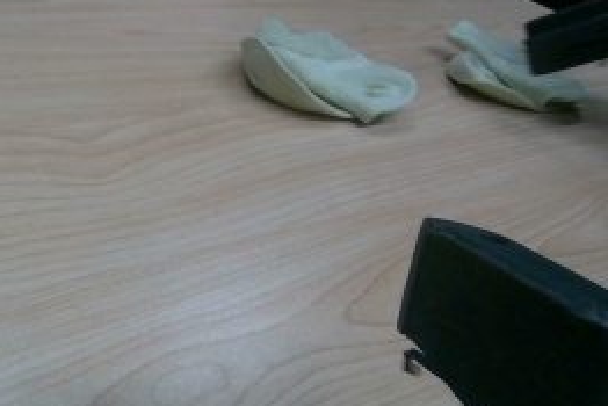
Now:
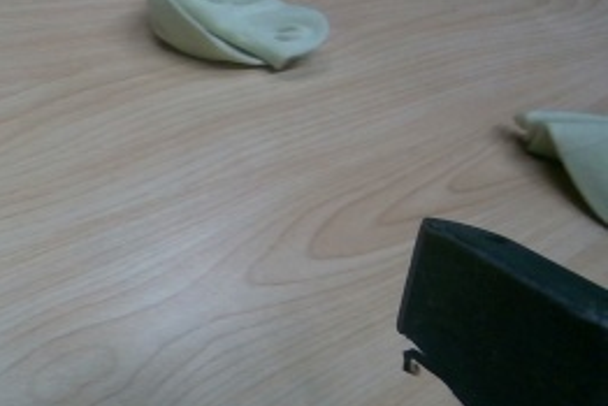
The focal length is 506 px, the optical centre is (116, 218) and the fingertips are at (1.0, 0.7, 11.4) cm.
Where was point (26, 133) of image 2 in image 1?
[136, 163]
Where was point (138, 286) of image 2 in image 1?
[245, 312]
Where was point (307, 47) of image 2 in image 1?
[396, 104]
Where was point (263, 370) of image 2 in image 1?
[361, 403]
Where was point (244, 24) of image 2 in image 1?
[334, 79]
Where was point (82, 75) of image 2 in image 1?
[184, 114]
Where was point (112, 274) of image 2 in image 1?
[219, 299]
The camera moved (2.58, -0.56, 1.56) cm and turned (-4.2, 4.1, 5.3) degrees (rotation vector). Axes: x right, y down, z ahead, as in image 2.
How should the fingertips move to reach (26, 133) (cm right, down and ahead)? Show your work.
In image 1: (136, 163)
Lens distortion: small
Without the rotation = (136, 163) rotated by (4.2, -4.1, -5.3) degrees = (93, 125)
Shift in x = 93 - 26 = 67 px
Pixels from centre = 93 - 116 = -23 px
Depth = (focal length * move right - pixels from centre * move ahead) / shift = (506 * 2.58 - (-23) * 1.56) / 67 = (1305.48 - (-35.88)) / 67 = 1341.36 / 67 = 20.0 cm
Right of the camera = (x - centre x) * depth / focal length = (26 - 116) * 20.0 / 506 = -3.6 cm
Down from the camera = (y - centre y) * depth / focal length = (133 - 218) * 20.0 / 506 = -3.4 cm
Offset = (right, down, depth) - fingertips = (-3.6, -3.4, 20.0) - (1.0, 0.7, 11.4) = (-4.6, -4.1, 8.6) cm
Between the fingers? no
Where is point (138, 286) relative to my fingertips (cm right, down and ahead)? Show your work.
In image 1: (245, 312)
Lens distortion: small
Without the rotation = (245, 312) rotated by (4.2, -4.1, -5.3) degrees = (212, 263)
Shift in x = 212 - 138 = 74 px
Pixels from centre = 212 - 116 = 96 px
Depth = (focal length * move right - pixels from centre * move ahead) / shift = (506 * 2.58 - 96 * 1.56) / 74 = (1305.48 - 149.76) / 74 = 1155.72 / 74 = 15.6 cm
Right of the camera = (x - centre x) * depth / focal length = (138 - 116) * 15.6 / 506 = 0.7 cm
Down from the camera = (y - centre y) * depth / focal length = (286 - 218) * 15.6 / 506 = 2.1 cm
Offset = (right, down, depth) - fingertips = (0.7, 2.1, 15.6) - (1.0, 0.7, 11.4) = (-0.3, 1.4, 4.2) cm
Between the fingers? no
